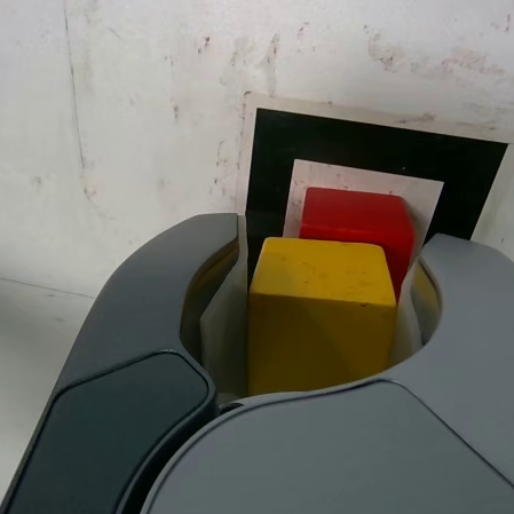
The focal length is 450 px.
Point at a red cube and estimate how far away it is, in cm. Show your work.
Location: (345, 216)
Endpoints: (300, 231), (412, 248)
Size in the image = √((412 − 300)² + (248 − 231)²) = 113 px
Real size ≈ 3.9 cm
Distance = focal length × real size / size in the image = 450 × 3.9 / 113 = 15.5 cm
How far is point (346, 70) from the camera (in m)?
0.167
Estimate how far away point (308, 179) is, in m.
0.191
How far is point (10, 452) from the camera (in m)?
0.341
